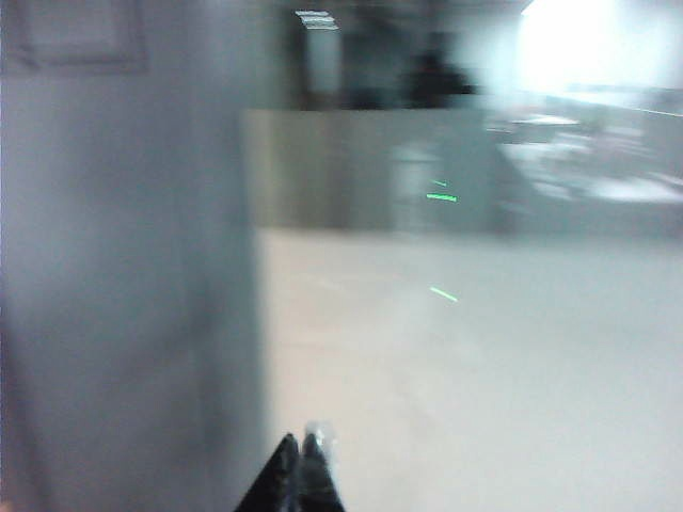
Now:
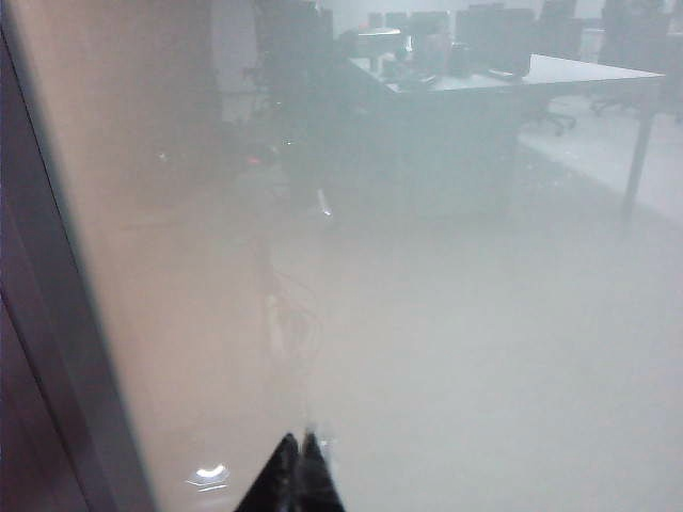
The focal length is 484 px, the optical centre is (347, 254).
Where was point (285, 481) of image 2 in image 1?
on the gripper
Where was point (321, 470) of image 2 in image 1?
on the gripper
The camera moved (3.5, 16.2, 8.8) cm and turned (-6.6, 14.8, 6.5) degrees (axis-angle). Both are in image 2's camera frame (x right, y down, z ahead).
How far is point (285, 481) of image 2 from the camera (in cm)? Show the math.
Match in image 1: it moves with the camera, so can't triangulate
Estimated depth ≈ 8.2 cm
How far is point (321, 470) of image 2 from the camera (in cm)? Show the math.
Match in image 1: it moves with the camera, so can't triangulate
Estimated depth ≈ 8.4 cm
